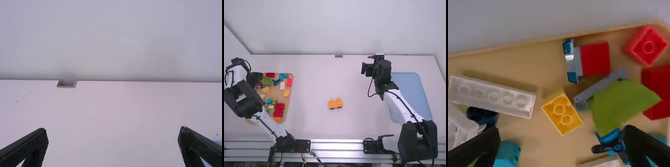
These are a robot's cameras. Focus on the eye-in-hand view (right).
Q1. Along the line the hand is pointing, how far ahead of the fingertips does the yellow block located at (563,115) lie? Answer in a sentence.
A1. Counting only the direction the gripper points, the yellow block located at (563,115) is ahead of the jaw tips by 6.3 cm.

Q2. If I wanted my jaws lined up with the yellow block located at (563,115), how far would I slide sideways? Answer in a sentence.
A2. The left/right displacement of the yellow block located at (563,115) relative to the tool tip is 0.1 cm right.

